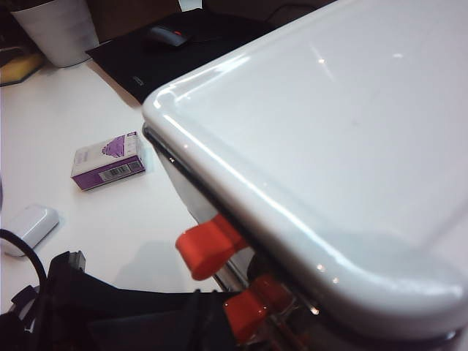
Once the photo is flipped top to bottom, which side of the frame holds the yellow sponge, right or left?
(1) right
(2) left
2
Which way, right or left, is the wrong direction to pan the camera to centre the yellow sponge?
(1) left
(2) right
2
